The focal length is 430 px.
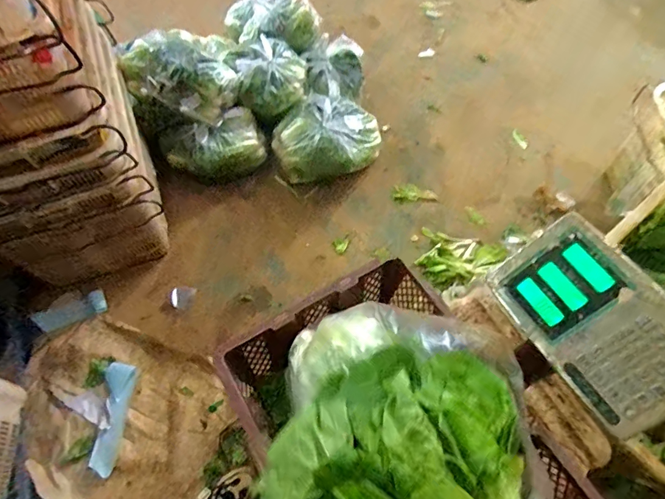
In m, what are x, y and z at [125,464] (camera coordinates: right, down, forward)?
(-0.558, 0.579, 1.146)

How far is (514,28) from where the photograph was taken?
6.767 feet

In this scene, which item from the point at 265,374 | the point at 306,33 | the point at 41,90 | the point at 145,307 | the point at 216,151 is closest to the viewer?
the point at 265,374

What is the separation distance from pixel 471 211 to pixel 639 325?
3.443 ft

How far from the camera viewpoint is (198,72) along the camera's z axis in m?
1.394

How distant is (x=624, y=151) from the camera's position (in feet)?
4.985

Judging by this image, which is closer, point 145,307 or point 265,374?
point 265,374

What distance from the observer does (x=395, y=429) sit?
41.1cm

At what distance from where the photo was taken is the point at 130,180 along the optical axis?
1108 millimetres

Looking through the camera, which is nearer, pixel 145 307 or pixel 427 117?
pixel 145 307

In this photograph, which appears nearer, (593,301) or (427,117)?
(593,301)

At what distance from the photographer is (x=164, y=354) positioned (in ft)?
4.260

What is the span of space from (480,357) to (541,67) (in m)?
1.889

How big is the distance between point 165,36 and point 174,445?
131.8cm

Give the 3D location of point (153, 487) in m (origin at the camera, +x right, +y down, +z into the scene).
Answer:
(-0.477, 0.635, 1.135)

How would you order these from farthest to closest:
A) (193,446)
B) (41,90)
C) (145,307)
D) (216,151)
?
(216,151), (145,307), (193,446), (41,90)

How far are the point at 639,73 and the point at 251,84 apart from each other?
5.536 feet

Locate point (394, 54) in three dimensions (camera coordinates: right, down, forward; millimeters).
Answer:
(288, -904, 1972)

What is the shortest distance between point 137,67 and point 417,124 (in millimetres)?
1078

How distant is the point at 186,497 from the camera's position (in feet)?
3.697

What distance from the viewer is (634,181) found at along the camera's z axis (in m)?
1.418

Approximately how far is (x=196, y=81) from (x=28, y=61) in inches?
27.15

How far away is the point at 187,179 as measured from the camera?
5.241 feet
